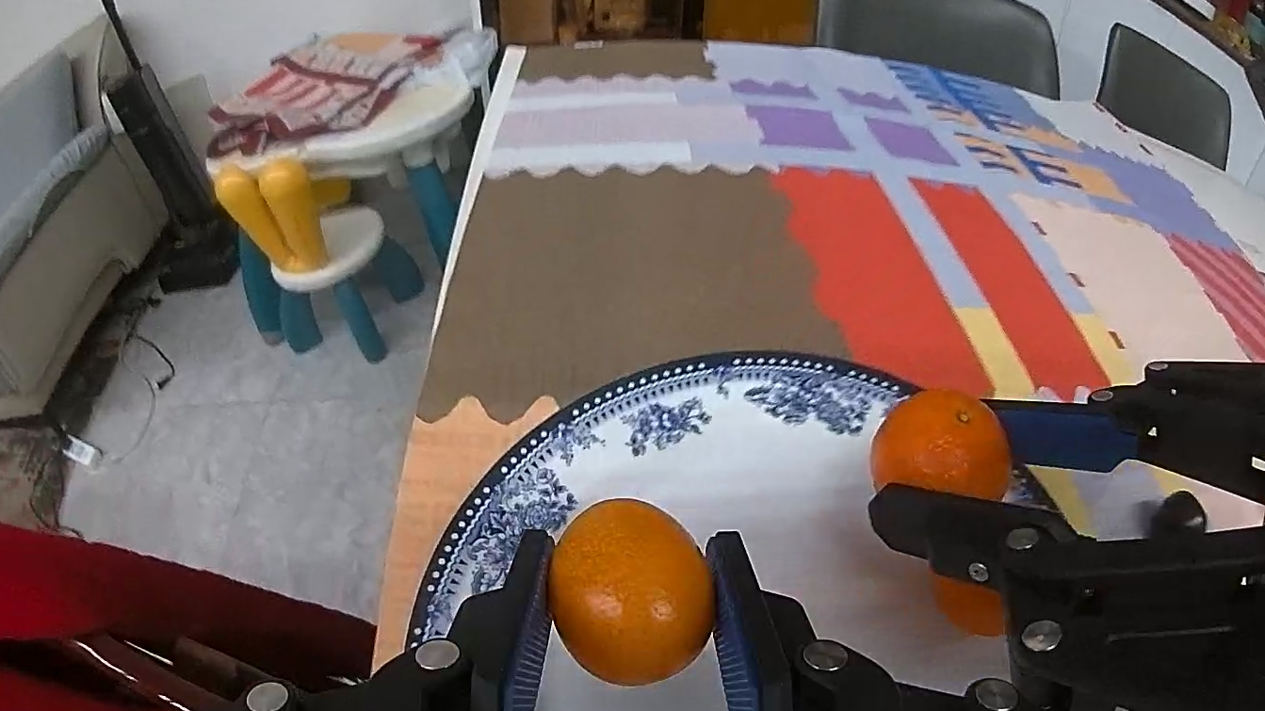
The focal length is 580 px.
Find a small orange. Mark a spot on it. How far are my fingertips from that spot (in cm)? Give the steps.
Where the fingertips would meet: pixel (629, 552), depth ≈ 13.1 cm
Small orange: pixel (628, 578), depth ≈ 9.8 cm
Ahead = object depth − fingertip depth = 9.8 − 13.1 = -3.3 cm
Right of the fingertips ≈ 0.0 cm
Down from the fingertips ≈ -0.4 cm
Total distance = √(ahead² + right² + down²) = √((-3.3)² + 0.0² + (-0.4)²) = 3.3 cm
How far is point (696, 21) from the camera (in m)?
0.956
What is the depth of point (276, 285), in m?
1.094
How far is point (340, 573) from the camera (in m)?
0.880
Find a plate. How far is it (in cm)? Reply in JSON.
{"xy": [754, 443], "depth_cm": 18.8}
